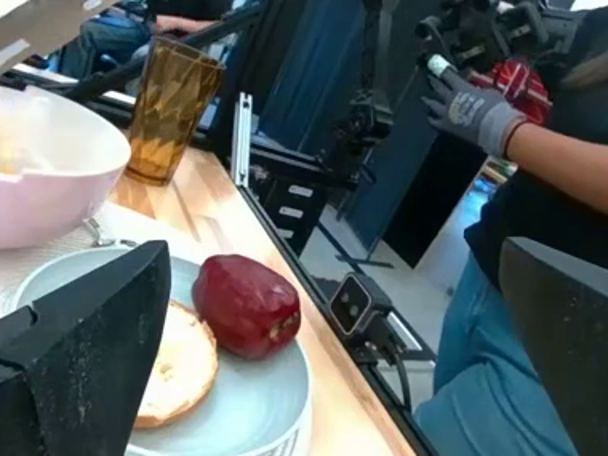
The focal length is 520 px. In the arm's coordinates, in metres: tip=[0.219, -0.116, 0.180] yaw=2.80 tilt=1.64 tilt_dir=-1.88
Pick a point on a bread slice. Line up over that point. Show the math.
Bread slice: at (183, 375)
Going straight down, the gripper lands: below the picture
Offset right in the picture ≈ -0.006 m
Offset up in the picture ≈ 0.158 m
Picture right, in the arm's axes = (cos(yaw), sin(yaw)) = (cos(2.80), sin(2.80)) = (-0.942, 0.335)
Picture up, in the arm's axes = (-sin(yaw), cos(yaw)) = (-0.335, -0.942)
Move = offset right · picture right + offset up · picture up = -0.006 · (-0.942, 0.335) + 0.158 · (-0.335, -0.942) = (-0.047, -0.151) m
Goal = tip + move = (0.219, -0.116) + (-0.047, -0.151) = (0.172, -0.267) m
Distance to move = √((-0.047)² + (-0.151)²) = 0.158 m
Lined up to begin with (within 0.02 m)? 0.158 ≥ 0.02, so no
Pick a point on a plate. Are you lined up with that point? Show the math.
Plate: at (247, 421)
Going straight down, the gripper lands: below the picture
Offset right in the picture ≈ 0.043 m
Offset up in the picture ≈ 0.167 m
Picture right, in the arm's axes = (cos(yaw), sin(yaw)) = (cos(2.80), sin(2.80)) = (-0.942, 0.335)
Picture up, in the arm's axes = (-sin(yaw), cos(yaw)) = (-0.335, -0.942)
Move = offset right · picture right + offset up · picture up = 0.043 · (-0.942, 0.335) + 0.167 · (-0.335, -0.942) = (-0.096, -0.143) m
Goal = tip + move = (0.219, -0.116) + (-0.096, -0.143) = (0.123, -0.259) m
Distance to move = √((-0.096)² + (-0.143)²) = 0.172 m
Lined up (within 0.02 m)? 0.172 ≥ 0.02, so no
